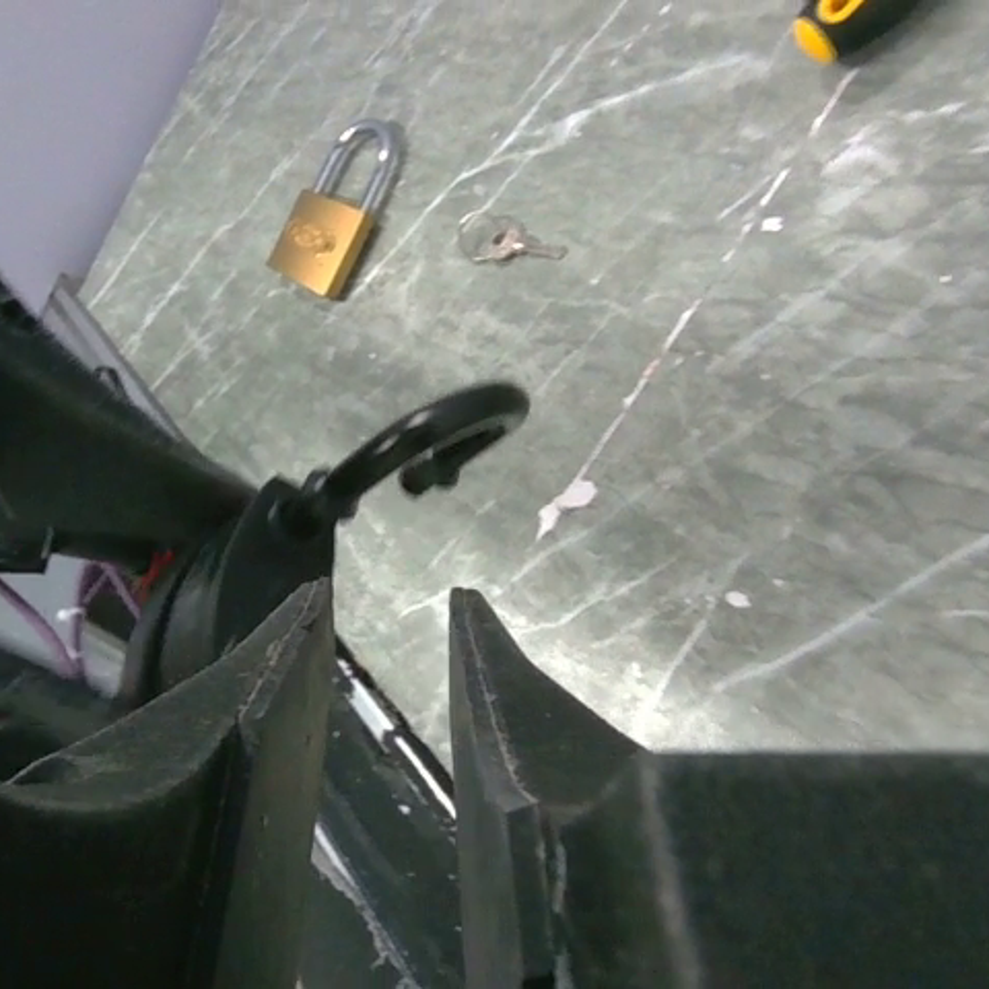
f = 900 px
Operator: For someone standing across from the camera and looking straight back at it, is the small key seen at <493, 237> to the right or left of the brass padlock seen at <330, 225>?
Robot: Left.
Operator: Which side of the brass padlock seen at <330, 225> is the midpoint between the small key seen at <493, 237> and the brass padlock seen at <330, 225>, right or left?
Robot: Right.
